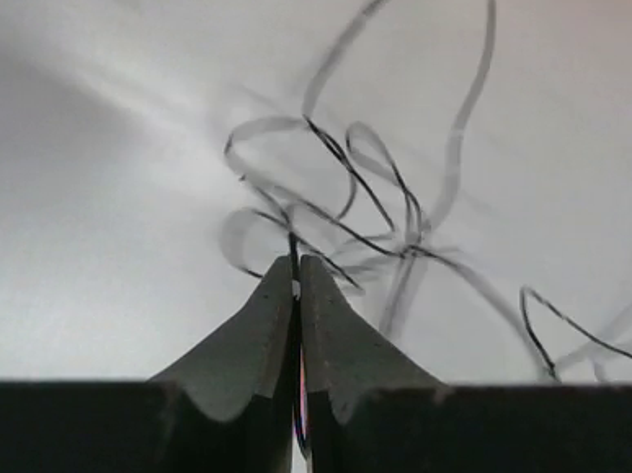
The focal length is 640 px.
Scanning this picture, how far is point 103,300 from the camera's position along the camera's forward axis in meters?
0.216

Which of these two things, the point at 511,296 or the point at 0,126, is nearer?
the point at 0,126

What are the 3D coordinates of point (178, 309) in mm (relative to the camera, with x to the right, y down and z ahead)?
(-52, 27, 230)

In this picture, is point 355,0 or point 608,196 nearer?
point 355,0

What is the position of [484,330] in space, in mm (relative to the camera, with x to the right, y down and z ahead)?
(78, 45, 307)

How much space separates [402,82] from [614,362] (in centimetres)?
22.2

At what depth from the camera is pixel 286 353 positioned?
0.089 m

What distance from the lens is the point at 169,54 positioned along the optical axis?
0.199 meters

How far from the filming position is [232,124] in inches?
8.53

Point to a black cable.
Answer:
[407, 204]

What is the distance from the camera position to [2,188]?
189mm

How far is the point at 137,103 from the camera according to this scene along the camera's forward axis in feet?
0.655

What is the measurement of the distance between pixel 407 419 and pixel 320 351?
0.186 feet

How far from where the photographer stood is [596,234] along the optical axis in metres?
0.322

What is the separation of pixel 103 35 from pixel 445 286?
0.178 m

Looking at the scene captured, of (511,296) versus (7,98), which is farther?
(511,296)

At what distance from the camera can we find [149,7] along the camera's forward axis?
192 millimetres

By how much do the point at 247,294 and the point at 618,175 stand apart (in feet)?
0.651
